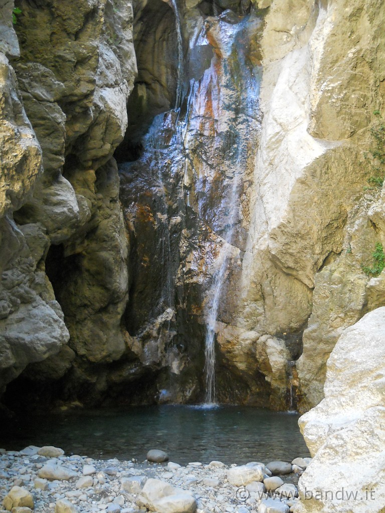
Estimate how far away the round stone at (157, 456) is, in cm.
634.0
